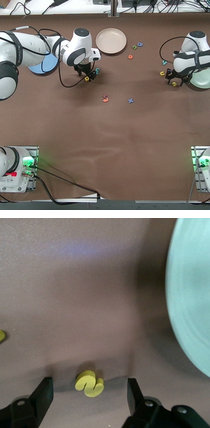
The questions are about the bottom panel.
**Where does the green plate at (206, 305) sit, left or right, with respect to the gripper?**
I'm going with right.

